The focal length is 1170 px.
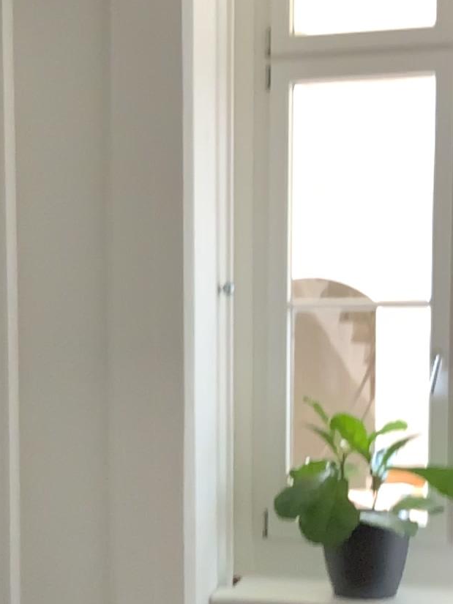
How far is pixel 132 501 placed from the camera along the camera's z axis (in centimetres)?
347

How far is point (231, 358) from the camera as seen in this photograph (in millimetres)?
3967

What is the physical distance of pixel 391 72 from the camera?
389cm

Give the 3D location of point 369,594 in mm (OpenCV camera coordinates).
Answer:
(445, 913, 3600)

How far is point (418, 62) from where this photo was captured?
385 cm

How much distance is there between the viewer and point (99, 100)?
140 inches

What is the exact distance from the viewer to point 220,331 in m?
3.95

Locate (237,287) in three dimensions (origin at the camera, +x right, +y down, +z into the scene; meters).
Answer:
(0.04, -0.05, 3.97)

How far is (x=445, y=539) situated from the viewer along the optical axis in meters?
3.71

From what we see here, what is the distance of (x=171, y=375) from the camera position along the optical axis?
3.44 metres

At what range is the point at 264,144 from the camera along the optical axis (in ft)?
13.1
